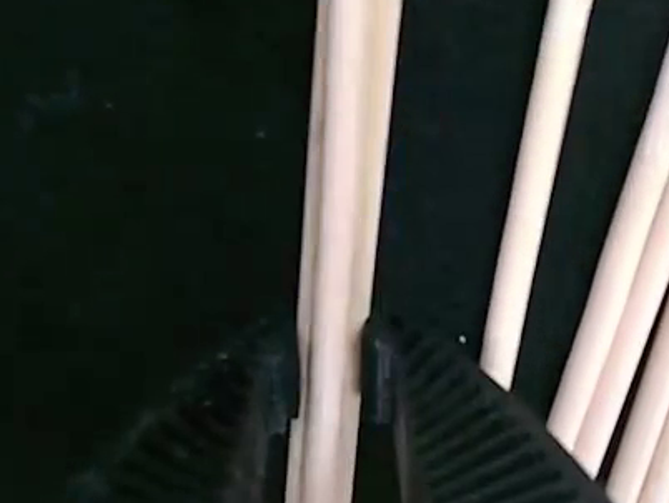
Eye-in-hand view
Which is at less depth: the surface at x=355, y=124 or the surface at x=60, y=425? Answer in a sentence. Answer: The nearer one is the surface at x=355, y=124.
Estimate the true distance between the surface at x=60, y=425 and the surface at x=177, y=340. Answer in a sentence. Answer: They're about 2.5 centimetres apart.
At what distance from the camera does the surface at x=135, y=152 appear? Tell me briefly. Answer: About 11.2 centimetres from the camera.
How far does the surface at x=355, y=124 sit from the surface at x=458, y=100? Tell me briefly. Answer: Around 1.5 centimetres, point to point.
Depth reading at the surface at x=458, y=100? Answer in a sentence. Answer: It's about 10.8 centimetres away.
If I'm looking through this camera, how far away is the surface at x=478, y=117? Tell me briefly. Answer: Roughly 10.9 centimetres.
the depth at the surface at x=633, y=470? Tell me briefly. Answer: 12.9 centimetres, roughly.
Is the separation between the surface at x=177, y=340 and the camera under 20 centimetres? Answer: Yes.
